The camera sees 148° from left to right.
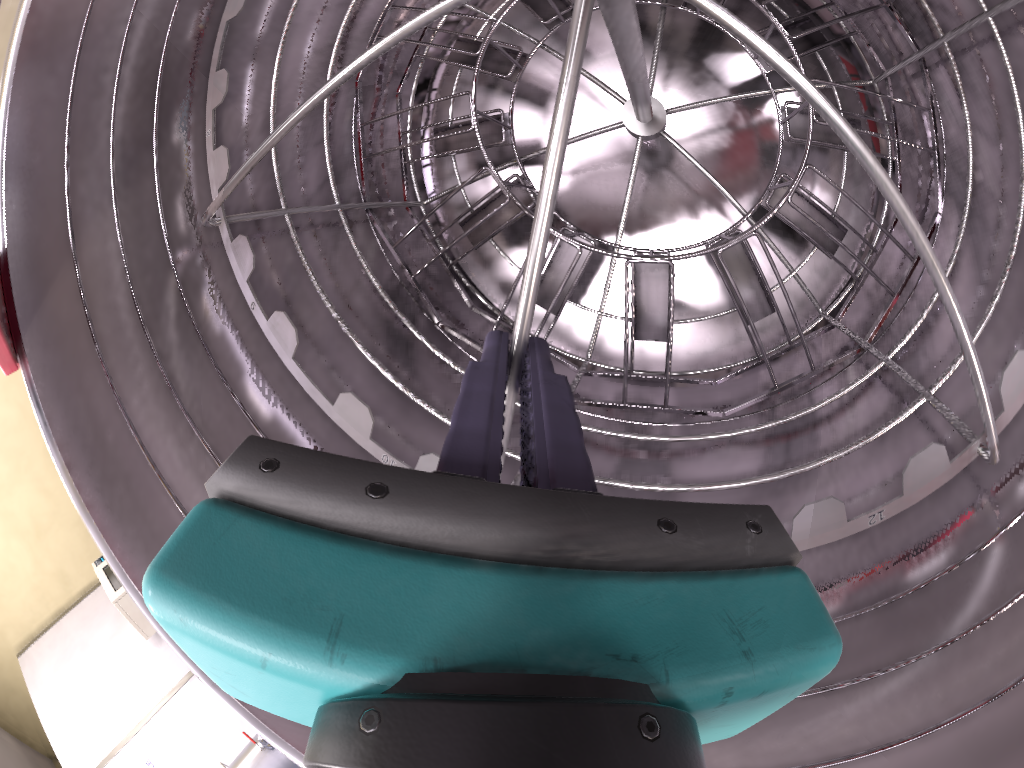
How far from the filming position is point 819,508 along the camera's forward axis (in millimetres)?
175

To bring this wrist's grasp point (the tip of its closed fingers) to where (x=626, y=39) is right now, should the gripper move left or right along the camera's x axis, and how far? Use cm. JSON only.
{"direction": "right", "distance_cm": 7.2}

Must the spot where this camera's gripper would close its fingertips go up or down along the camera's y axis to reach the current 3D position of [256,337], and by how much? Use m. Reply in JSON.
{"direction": "up", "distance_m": 0.026}

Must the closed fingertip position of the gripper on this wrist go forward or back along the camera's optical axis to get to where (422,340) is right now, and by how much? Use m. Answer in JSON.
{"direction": "forward", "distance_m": 0.214}

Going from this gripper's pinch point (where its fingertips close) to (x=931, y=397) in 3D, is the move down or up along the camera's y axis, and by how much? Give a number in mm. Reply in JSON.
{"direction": "down", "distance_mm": 25}

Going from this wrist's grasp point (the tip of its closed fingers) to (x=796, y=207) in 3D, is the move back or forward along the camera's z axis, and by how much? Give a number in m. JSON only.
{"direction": "forward", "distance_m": 0.075}

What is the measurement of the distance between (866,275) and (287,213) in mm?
661

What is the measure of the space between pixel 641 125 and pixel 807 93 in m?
0.364

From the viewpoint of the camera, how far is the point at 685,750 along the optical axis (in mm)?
31

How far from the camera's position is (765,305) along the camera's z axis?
424 millimetres

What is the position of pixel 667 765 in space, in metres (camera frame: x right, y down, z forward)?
(0.018, 0.043, 0.027)

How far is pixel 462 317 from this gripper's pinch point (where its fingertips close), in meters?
0.369

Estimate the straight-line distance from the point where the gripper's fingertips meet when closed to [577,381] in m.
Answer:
0.286

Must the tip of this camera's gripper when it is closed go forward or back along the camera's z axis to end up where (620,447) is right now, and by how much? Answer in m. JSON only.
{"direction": "forward", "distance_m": 0.203}

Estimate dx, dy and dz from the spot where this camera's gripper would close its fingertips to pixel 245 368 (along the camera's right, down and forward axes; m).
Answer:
(-0.226, 0.002, 0.073)

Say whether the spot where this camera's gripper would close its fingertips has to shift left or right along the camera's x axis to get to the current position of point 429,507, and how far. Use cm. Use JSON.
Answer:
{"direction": "left", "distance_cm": 1.7}

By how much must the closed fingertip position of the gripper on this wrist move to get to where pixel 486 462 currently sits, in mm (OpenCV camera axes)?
(-8, 36, -106)

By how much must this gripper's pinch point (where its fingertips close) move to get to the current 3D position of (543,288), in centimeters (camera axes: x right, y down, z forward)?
(4.1, -11.5, 32.0)

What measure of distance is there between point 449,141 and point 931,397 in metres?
0.618

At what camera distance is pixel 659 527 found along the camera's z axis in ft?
0.240
